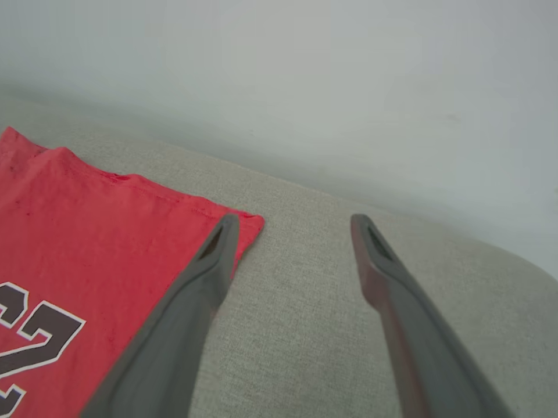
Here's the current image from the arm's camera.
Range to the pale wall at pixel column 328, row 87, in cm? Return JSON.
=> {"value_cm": 37.3}
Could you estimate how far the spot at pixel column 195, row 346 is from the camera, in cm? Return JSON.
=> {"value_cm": 7.0}
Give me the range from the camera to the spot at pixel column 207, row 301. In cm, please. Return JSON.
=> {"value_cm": 8.0}
